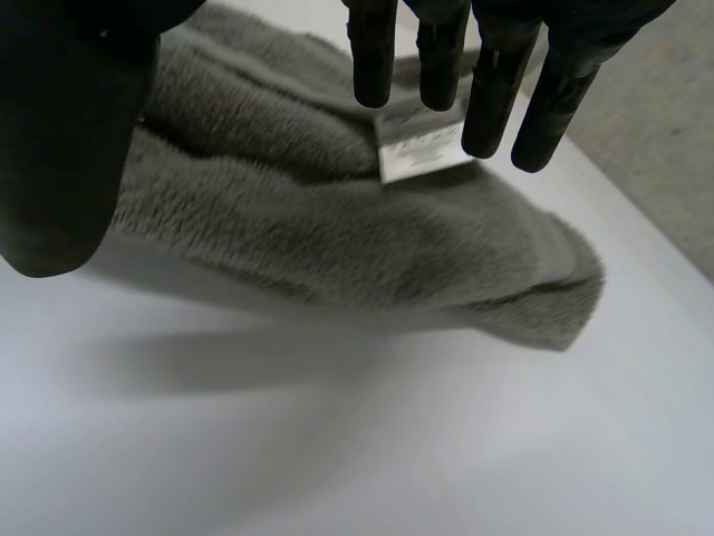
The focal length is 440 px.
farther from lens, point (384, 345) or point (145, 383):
Point (384, 345)
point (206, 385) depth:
0.24 m
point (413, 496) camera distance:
0.24 m
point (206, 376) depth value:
0.24 m
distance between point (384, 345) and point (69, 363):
0.18 m
